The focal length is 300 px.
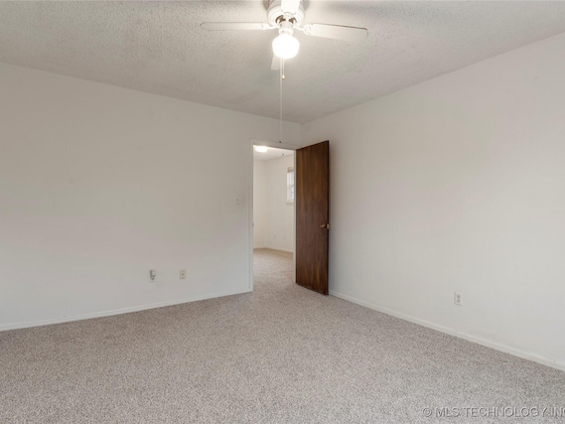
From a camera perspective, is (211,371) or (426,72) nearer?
(211,371)

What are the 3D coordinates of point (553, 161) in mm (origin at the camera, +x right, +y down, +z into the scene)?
(2021, -378, 2242)

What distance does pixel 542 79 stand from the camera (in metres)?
2.29

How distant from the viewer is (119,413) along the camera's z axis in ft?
5.64

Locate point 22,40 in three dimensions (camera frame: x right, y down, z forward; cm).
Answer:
(-205, -136, 242)

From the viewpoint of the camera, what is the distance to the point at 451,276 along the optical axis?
2.87 metres

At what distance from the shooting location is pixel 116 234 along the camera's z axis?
11.0ft

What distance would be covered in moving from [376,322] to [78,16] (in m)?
3.60

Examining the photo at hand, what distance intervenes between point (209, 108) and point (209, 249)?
183 cm

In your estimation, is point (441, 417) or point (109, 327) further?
point (109, 327)

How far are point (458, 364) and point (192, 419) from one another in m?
1.91

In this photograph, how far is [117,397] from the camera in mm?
1865

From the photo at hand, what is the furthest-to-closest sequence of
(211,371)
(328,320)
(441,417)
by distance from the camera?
(328,320)
(211,371)
(441,417)

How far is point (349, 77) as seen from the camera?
3.02 metres

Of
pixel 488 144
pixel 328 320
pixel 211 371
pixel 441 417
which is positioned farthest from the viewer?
pixel 328 320

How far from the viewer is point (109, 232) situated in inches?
131

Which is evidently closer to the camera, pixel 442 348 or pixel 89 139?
pixel 442 348

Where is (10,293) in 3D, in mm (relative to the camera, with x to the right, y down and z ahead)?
(-2558, 765, 2890)

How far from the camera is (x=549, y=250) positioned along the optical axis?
2.26 metres

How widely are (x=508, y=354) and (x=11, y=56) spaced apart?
16.1ft

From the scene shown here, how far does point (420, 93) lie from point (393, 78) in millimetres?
339

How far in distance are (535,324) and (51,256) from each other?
171 inches

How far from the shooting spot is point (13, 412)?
5.66ft
